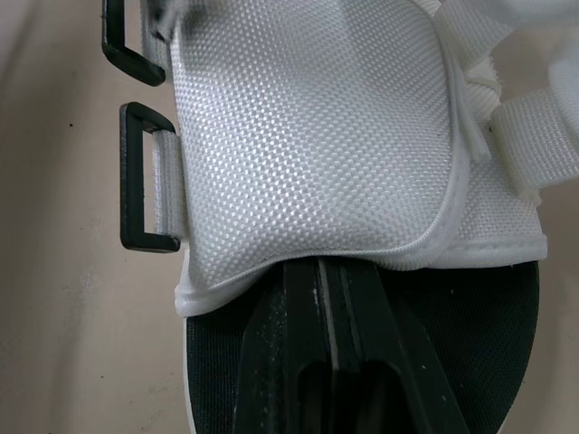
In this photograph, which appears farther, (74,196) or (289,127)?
(74,196)

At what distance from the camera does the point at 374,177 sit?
0.074 meters

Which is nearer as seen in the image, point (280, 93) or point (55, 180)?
point (280, 93)

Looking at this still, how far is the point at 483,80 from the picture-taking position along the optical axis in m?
0.103

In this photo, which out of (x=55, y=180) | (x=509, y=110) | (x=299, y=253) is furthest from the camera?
(x=55, y=180)

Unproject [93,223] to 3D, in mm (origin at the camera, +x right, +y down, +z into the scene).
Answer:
(-64, 2, 116)

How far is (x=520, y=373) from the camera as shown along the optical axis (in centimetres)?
9.1

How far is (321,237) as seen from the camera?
2.70 inches

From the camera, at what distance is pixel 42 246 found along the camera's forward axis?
113 millimetres

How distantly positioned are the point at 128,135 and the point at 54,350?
6.6 cm

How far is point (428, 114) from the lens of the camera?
8.5 centimetres

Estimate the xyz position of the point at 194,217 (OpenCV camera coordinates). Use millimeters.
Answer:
(-22, 0, 83)

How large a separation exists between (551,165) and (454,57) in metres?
0.038

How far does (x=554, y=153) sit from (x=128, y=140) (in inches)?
3.94

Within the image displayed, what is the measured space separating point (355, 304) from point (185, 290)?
1.61 inches

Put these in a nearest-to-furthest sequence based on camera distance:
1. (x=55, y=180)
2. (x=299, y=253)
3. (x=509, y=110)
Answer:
(x=299, y=253) < (x=509, y=110) < (x=55, y=180)

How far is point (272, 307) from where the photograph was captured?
2.56 inches

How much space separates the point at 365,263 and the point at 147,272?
0.228 ft

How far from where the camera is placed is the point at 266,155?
0.249ft

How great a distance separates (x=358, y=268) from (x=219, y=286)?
1.17 inches

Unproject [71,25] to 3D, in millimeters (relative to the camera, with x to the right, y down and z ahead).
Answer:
(-101, -89, 162)

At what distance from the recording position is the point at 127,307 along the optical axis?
4.04 inches

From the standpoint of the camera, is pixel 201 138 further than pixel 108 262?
No
